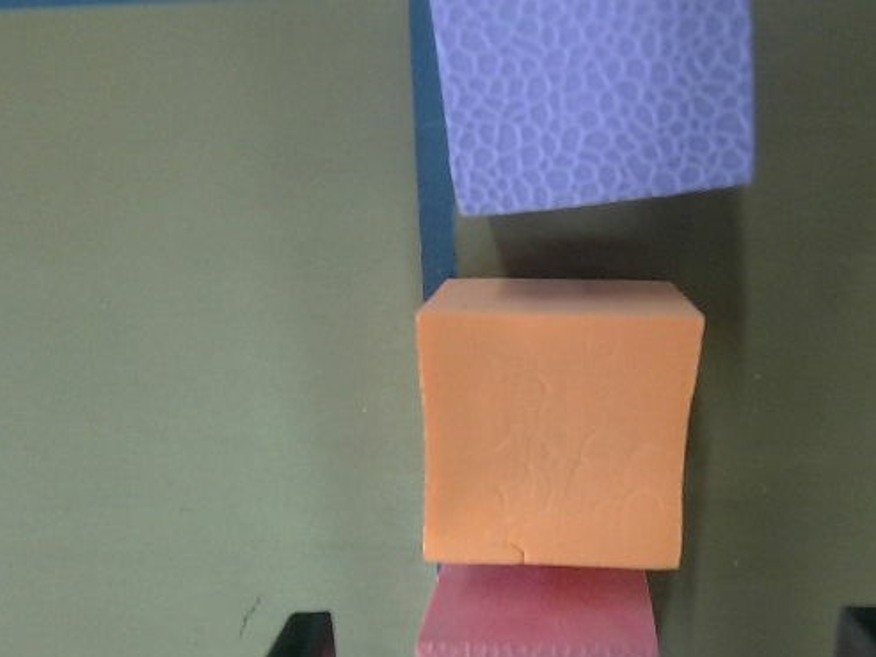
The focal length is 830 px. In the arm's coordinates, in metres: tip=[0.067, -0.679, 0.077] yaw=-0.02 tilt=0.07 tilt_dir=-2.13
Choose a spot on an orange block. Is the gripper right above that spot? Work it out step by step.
Orange block: at (558, 382)
Where the gripper would land: (582, 552)
Offset right in the image: about -0.005 m
Offset up in the image: about 0.041 m
Image right, in the arm's axes = (cos(yaw), sin(yaw)) = (cos(-0.02), sin(-0.02)) = (1.000, -0.020)
Image up, in the arm's axes = (-sin(yaw), cos(yaw)) = (0.020, 1.000)
Move = offset right * image right + offset up * image up = -0.005 * (1.000, -0.020) + 0.041 * (0.020, 1.000) = (-0.004, 0.041) m
Goal = tip + move = (0.067, -0.679) + (-0.004, 0.041) = (0.063, -0.638) m
Length of the move = sqrt((-0.004)^2 + 0.041^2) = 0.041 m
Lined up (within 0.02 m)? 0.041 >= 0.02, so no
